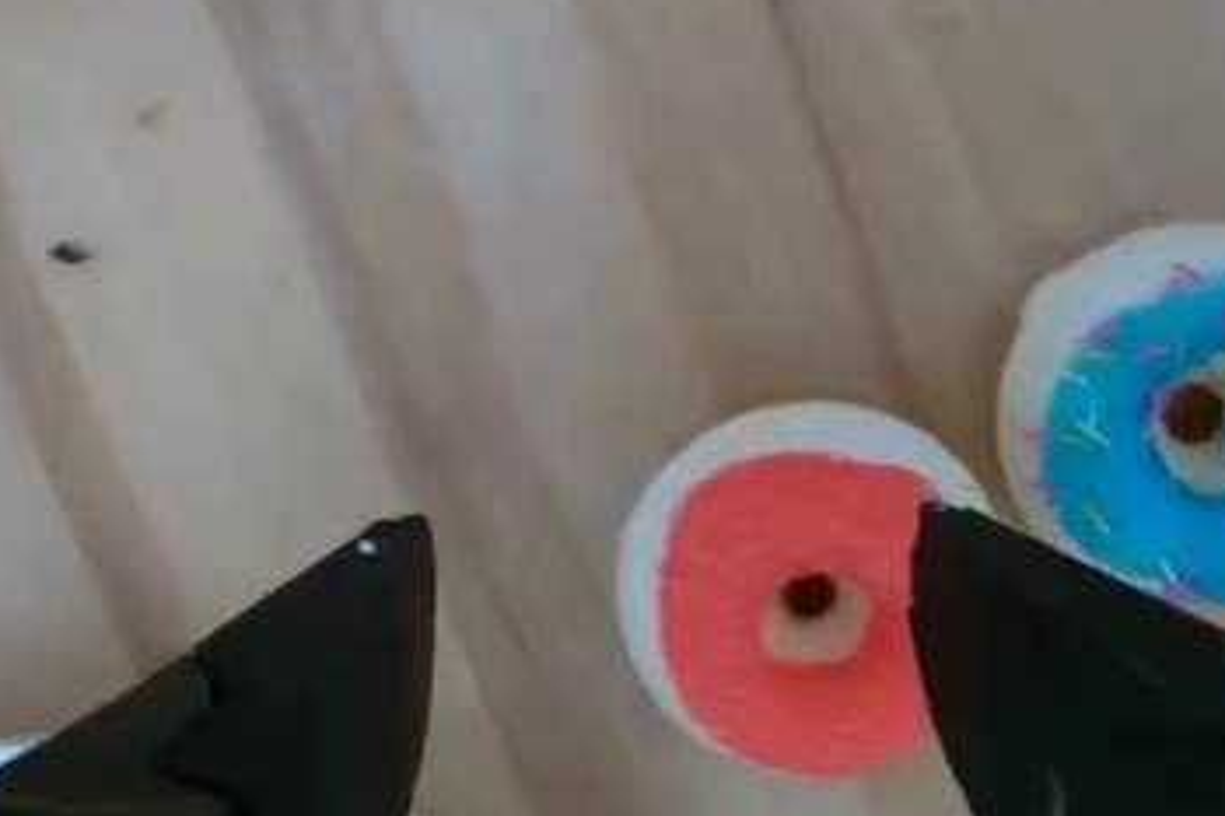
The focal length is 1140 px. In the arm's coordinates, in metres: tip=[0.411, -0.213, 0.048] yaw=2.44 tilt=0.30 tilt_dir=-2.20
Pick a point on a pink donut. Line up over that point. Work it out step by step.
Pink donut: pixel (796, 632)
Going straight down, the gripper lands at: (641, 460)
Offset right in the image ≈ 0.019 m
Offset up in the image ≈ -0.019 m
Image right, in the arm's axes = (cos(yaw), sin(yaw)) = (cos(2.44), sin(2.44)) = (-0.764, 0.645)
Image up, in the arm's axes = (-sin(yaw), cos(yaw)) = (-0.645, -0.764)
Move = offset right · image right + offset up · image up = 0.019 · (-0.764, 0.645) + (-0.019) · (-0.645, -0.764) = (-0.002, 0.027) m
Target = tip + move = (0.411, -0.213) + (-0.002, 0.027) = (0.409, -0.186) m
Length of the move = √((-0.002)² + 0.027²) = 0.027 m
Lined up before the move (within 0.02 m)? 0.027 ≥ 0.02, so no
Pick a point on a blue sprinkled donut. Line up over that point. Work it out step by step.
Blue sprinkled donut: pixel (1209, 422)
Going straight down, the gripper lands at: (641, 460)
Offset right in the image ≈ 0.072 m
Offset up in the image ≈ 0.007 m
Image right, in the arm's axes = (cos(yaw), sin(yaw)) = (cos(2.44), sin(2.44)) = (-0.764, 0.645)
Image up, in the arm's axes = (-sin(yaw), cos(yaw)) = (-0.645, -0.764)
Move = offset right · image right + offset up · image up = 0.072 · (-0.764, 0.645) + 0.007 · (-0.645, -0.764) = (-0.060, 0.041) m
Target = tip + move = (0.411, -0.213) + (-0.060, 0.041) = (0.351, -0.172) m
Length of the move = √((-0.060)² + 0.041²) = 0.073 m
Lined up before the move (within 0.02 m)? 0.073 ≥ 0.02, so no
